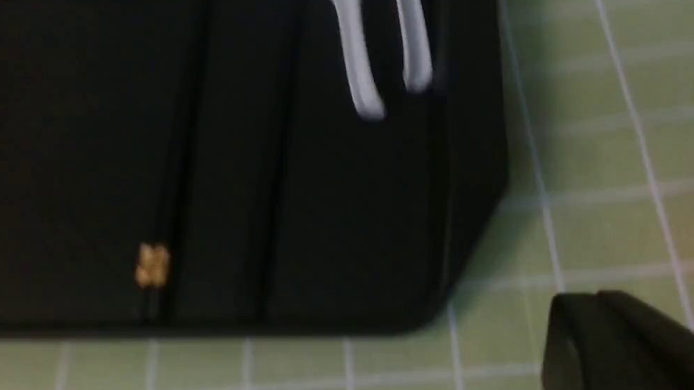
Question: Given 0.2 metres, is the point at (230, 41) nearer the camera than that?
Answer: No.

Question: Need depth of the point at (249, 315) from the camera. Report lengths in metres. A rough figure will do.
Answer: 0.30 metres.

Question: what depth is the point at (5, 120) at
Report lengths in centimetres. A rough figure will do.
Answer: 39 centimetres.

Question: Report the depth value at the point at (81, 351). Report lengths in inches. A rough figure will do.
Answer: 13 inches.

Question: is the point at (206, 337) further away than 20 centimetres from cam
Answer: Yes.

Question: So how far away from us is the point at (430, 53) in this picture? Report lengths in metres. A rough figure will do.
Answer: 0.32 metres.

